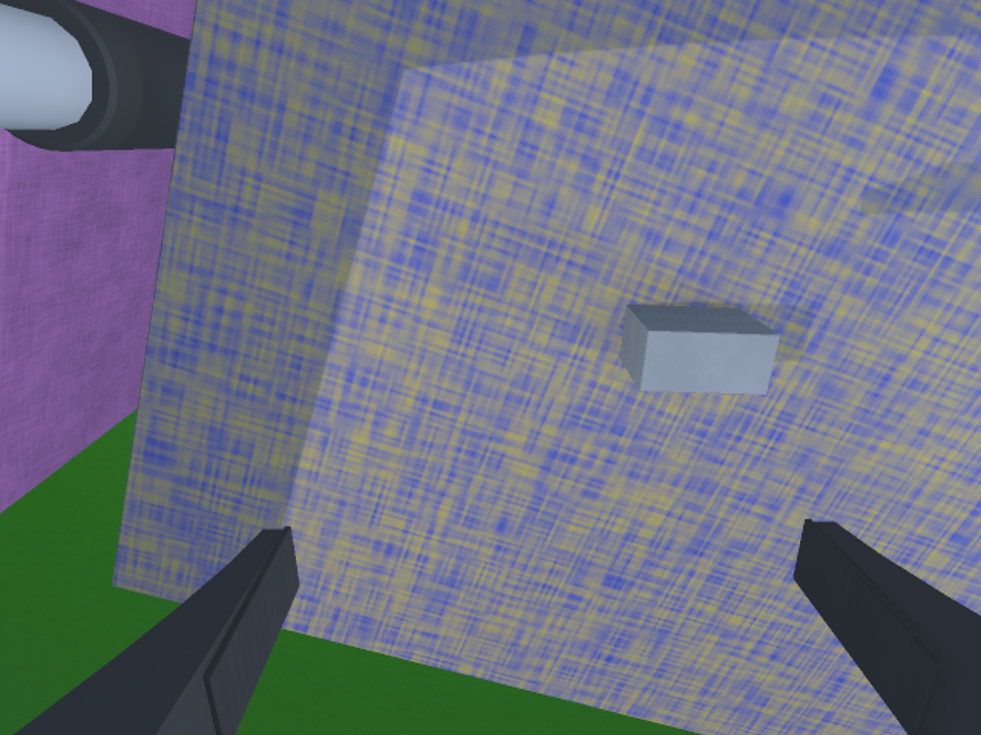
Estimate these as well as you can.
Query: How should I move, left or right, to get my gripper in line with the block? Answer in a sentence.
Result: Relative to the gripper, the block is on the right.
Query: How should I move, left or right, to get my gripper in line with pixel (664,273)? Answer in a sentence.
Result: Relative to the gripper, pixel (664,273) is on the right.
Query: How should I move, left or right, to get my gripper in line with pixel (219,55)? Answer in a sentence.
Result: Relative to the gripper, pixel (219,55) is on the left.
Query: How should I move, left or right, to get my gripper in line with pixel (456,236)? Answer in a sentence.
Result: Relative to the gripper, pixel (456,236) is on the left.
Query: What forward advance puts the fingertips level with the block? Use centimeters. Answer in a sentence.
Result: The forward distance from the fingertips along the gripper's pointing direction to the block is 26.7 centimeters.
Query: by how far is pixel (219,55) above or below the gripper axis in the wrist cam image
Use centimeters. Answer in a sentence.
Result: In tool coordinates, the vertical delta from the gripper's pointing axis to pixel (219,55) is 12.6 centimeters up.
